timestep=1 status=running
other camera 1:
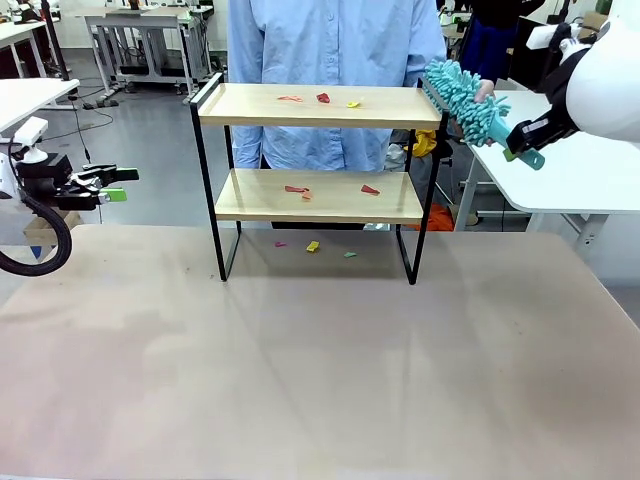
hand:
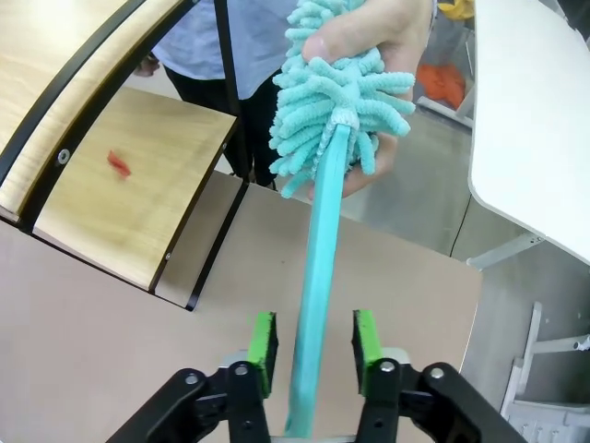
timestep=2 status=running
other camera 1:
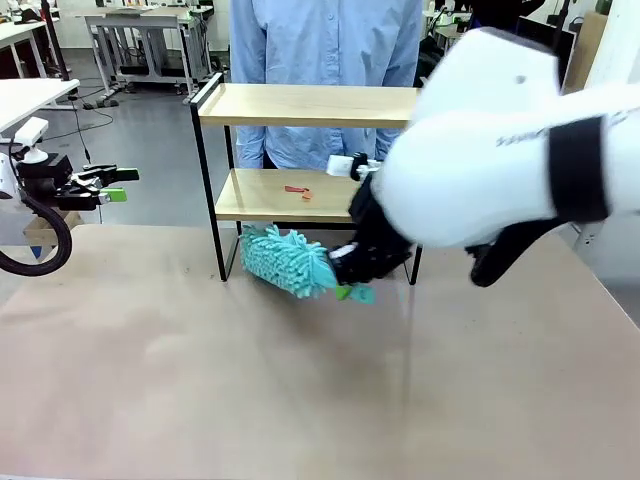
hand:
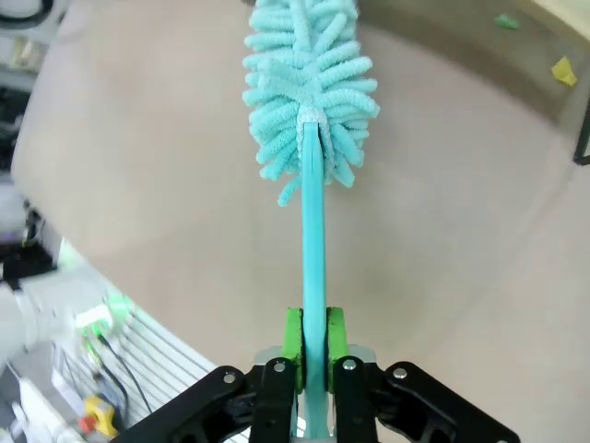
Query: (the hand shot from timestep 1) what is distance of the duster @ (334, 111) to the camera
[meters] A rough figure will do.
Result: 0.15
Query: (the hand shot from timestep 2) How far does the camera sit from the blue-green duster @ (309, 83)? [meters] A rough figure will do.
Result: 0.14
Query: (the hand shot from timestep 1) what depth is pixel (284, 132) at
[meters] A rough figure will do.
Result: 0.16
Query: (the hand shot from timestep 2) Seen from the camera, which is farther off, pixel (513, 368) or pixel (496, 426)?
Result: pixel (513, 368)
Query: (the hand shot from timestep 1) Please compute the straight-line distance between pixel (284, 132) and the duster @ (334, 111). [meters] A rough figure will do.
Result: 0.03
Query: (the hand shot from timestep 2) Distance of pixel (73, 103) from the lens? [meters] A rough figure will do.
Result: 0.41
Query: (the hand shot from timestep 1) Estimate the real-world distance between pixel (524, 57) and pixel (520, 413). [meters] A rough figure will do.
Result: 1.45
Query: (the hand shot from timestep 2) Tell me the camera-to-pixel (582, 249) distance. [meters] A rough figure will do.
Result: 0.25
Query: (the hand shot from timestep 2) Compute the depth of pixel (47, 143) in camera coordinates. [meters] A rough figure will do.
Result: 0.44
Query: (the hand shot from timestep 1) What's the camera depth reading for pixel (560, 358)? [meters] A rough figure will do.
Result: 1.26
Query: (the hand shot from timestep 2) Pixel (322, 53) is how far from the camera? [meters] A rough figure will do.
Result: 0.14
